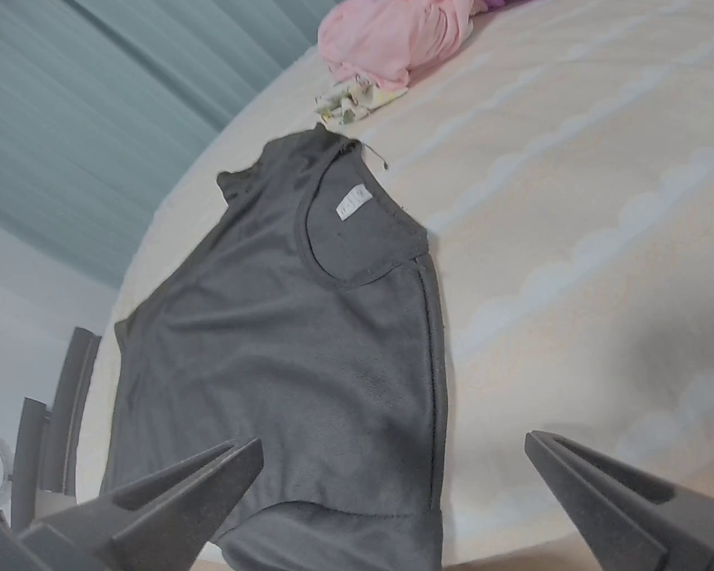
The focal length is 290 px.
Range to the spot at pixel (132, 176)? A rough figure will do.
Estimated at 151 cm.
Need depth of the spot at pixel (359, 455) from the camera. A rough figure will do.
I'd say 13 cm.
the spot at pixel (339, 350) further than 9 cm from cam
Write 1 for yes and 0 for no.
1
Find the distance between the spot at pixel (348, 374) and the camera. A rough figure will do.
The spot at pixel (348, 374) sits about 16 cm away.
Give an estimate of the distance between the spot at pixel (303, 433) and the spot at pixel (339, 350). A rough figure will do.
Around 6 cm.
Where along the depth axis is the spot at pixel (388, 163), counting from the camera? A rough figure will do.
Maybe 23 cm.
